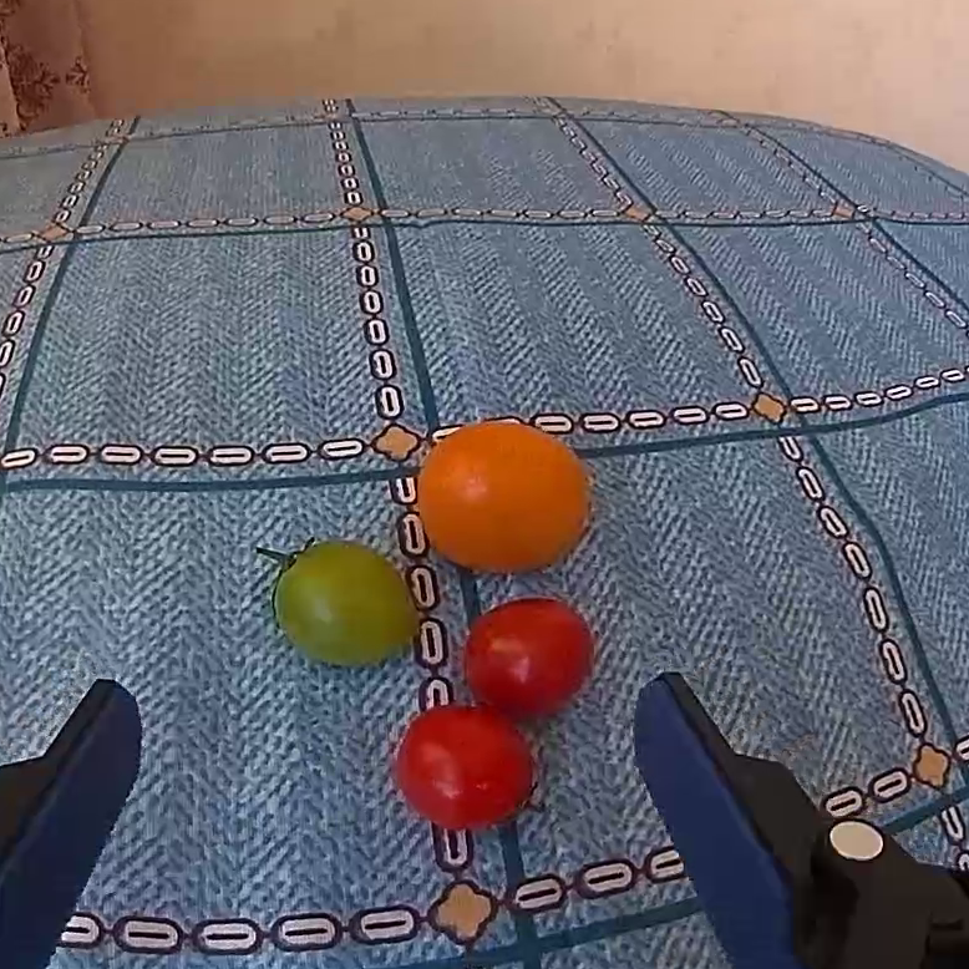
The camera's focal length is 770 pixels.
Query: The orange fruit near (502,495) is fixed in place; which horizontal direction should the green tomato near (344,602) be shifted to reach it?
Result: right
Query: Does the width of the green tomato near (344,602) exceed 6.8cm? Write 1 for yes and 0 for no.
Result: 0
